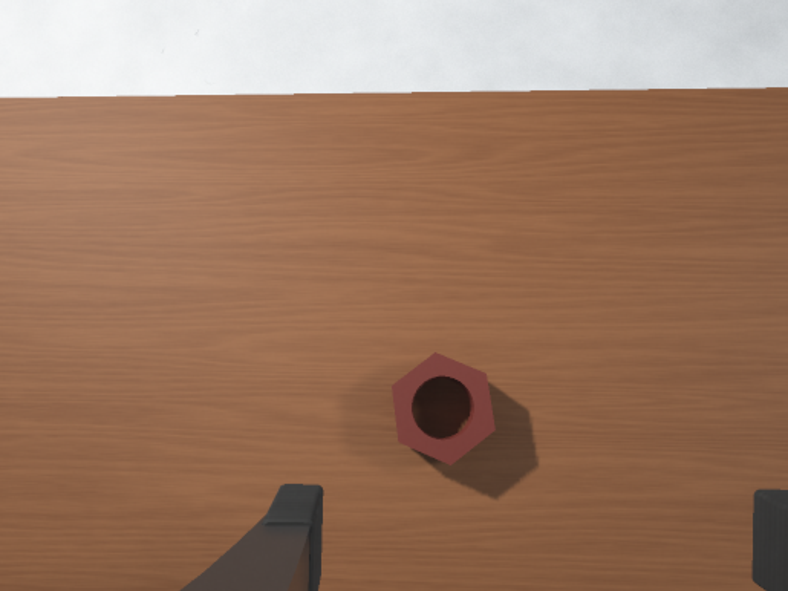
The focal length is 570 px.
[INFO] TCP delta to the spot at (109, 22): 17 centimeters left, 19 centimeters up and 18 centimeters forward.
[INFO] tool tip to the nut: 11 centimeters.
